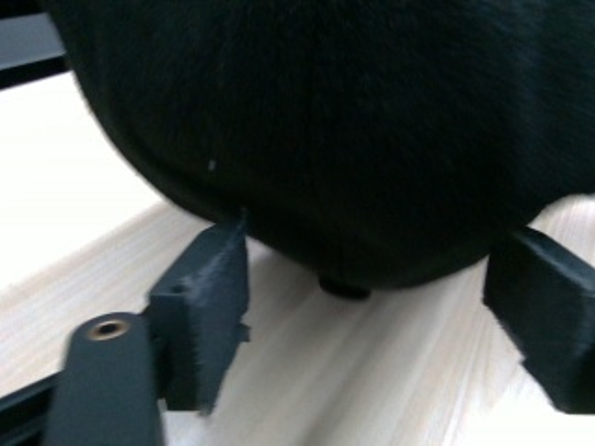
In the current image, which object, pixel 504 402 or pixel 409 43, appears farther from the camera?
pixel 504 402

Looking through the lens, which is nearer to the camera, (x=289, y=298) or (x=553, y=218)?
(x=289, y=298)

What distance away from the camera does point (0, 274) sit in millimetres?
262

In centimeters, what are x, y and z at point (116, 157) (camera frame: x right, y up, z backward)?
(-15.8, 5.8, -36.8)

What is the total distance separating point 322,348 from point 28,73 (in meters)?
2.079

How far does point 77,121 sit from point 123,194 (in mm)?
139

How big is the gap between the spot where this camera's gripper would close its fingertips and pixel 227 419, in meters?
0.134

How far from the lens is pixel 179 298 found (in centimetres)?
7.0

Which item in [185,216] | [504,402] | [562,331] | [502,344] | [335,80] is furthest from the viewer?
[185,216]

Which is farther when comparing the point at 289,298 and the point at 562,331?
the point at 289,298

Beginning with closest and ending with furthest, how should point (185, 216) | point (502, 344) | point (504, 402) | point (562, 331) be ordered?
1. point (562, 331)
2. point (504, 402)
3. point (502, 344)
4. point (185, 216)

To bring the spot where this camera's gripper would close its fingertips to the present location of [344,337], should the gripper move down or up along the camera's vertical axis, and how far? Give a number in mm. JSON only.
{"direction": "down", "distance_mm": 59}

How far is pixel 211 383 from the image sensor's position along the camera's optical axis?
0.079 metres

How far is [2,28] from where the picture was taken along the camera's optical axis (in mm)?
1457

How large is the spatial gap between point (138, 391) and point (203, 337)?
21mm

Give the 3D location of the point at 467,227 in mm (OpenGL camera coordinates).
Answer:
(45, -1, -102)

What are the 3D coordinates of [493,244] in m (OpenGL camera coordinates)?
(0.047, -0.005, -0.092)

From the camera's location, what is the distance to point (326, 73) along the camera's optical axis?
0.300ft

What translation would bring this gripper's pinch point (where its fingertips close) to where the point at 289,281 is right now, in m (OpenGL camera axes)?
(-0.025, -0.031, -0.152)

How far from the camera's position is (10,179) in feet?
1.104

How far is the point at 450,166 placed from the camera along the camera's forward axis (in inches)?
3.69

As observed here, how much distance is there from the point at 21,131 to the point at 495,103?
43.1 cm

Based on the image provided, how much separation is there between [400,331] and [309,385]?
0.064 metres

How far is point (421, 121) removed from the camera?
9.0cm

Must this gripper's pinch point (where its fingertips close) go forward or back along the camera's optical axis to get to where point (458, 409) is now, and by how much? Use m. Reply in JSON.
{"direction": "forward", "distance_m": 0.090}

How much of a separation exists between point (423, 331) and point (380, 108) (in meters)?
0.183

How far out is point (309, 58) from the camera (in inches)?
3.61
